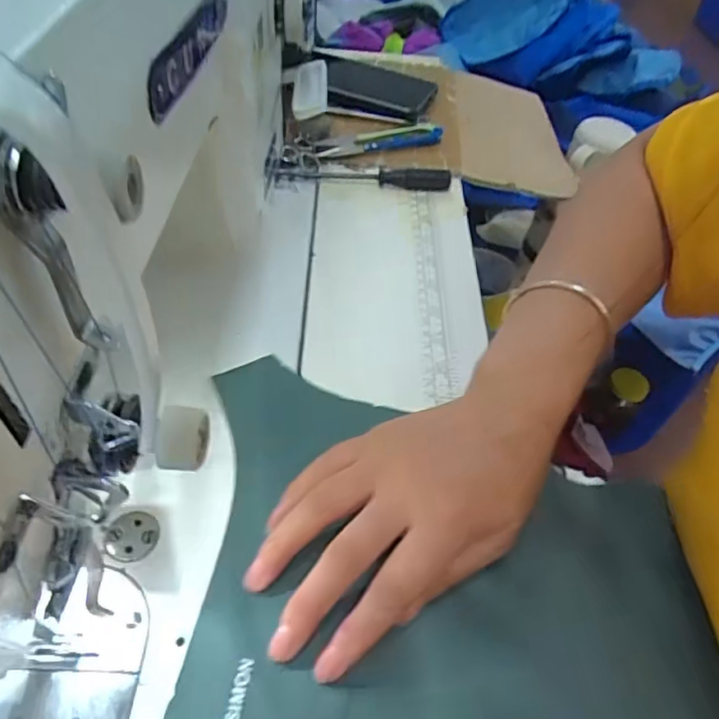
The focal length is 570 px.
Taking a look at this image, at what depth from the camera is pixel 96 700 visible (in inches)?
9.17

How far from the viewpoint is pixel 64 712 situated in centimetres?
22.9

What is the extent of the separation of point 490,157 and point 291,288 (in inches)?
9.65

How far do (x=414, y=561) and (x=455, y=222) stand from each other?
0.298 m

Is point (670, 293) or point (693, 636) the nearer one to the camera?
point (693, 636)

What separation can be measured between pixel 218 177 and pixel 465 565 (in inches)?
10.92

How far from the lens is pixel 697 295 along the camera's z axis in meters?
0.325

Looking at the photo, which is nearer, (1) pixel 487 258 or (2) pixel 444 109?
(2) pixel 444 109

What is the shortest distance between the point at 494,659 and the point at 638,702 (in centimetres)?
7.8

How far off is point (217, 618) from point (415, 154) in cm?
40.6

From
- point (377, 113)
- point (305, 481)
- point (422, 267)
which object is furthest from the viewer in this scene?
point (377, 113)

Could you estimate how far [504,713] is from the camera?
0.811ft

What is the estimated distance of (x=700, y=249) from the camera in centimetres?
30.2

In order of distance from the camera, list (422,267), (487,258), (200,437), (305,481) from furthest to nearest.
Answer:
(487,258)
(422,267)
(305,481)
(200,437)

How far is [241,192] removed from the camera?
0.398 meters

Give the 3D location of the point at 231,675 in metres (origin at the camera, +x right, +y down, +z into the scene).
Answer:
(-0.055, 0.136, 0.246)

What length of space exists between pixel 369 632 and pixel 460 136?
1.532 feet

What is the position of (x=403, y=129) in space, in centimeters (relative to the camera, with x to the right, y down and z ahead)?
(4.0, -21.1, 52.1)

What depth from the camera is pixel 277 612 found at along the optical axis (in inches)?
10.27

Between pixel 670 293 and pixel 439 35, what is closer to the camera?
pixel 670 293

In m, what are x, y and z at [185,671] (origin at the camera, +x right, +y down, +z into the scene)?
(-0.074, 0.133, 0.243)

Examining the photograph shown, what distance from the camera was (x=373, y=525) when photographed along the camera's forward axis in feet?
0.833

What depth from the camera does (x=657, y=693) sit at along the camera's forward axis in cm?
27.4
